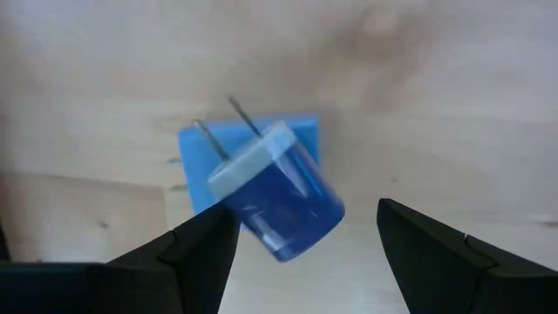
(1) Using depth, how far is the spot at (x=514, y=114) from the spot at (x=396, y=51)? Reply in plain English.
Solution: It comes to 2.3 inches.
(2) distance camera the spot at (x=518, y=68)
Reply in plain English.
Solution: That's 4.6 inches.
(3) Give the depth of the spot at (x=443, y=101) relative to the camera. Reply in plain English.
Solution: It's roughly 4.9 inches from the lens.
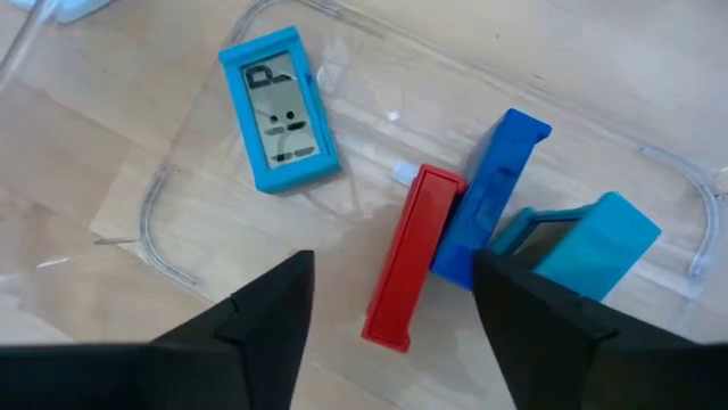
(4) Using depth, how far is the spot at (x=520, y=337) from the spot at (x=675, y=290)? Reply in plain English.
Solution: It comes to 4.6 inches.
(5) distance camera the spot at (x=438, y=228)
Reply in plain English.
Solution: That's 4.8 inches.
(6) Give the depth of the spot at (x=675, y=290) relative to the camera. Reply in plain English.
Solution: It's roughly 5.9 inches from the lens.
